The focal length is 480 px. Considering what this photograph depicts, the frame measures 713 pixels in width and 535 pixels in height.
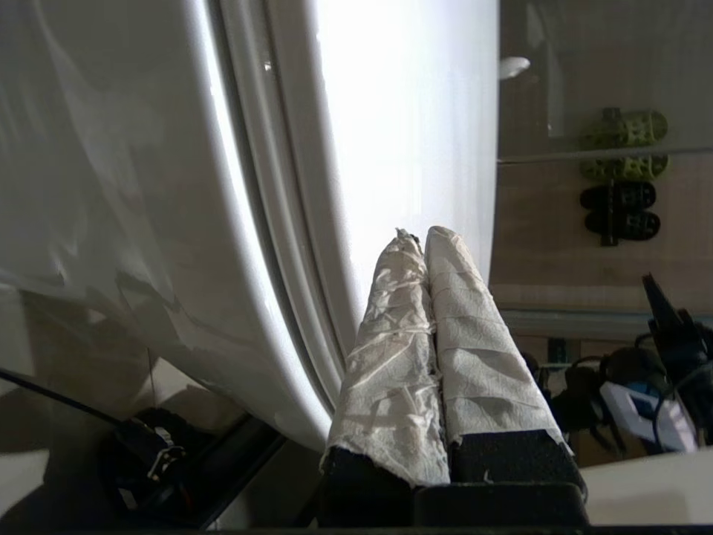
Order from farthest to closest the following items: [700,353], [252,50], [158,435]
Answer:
1. [700,353]
2. [158,435]
3. [252,50]

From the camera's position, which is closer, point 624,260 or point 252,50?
point 252,50

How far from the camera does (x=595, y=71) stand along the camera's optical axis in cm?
148.8

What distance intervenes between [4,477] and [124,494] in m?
0.115

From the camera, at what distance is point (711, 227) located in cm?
143.2

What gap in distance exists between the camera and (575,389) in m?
0.649

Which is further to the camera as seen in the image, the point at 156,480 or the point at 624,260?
the point at 624,260

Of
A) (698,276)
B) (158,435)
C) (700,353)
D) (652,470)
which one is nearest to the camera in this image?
(652,470)

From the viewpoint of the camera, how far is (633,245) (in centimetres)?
153.2

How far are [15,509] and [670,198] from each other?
171.9cm

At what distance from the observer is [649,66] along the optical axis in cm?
142.9

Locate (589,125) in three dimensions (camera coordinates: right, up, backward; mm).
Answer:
(755, 461, -1530)

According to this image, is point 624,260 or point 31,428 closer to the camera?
point 31,428

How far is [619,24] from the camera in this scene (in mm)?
1439

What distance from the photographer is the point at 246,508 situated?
43.0cm

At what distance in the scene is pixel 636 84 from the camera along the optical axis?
1.450 metres

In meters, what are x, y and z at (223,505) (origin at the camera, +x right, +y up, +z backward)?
(-0.111, -0.201, -0.406)

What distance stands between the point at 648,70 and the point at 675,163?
29.8cm

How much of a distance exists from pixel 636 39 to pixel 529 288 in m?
0.840

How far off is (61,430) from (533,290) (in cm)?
143.8

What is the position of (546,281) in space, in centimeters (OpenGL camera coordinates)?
(66.6, -5.2, -166.0)

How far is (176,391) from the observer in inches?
26.40

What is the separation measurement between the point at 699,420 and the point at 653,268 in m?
1.073
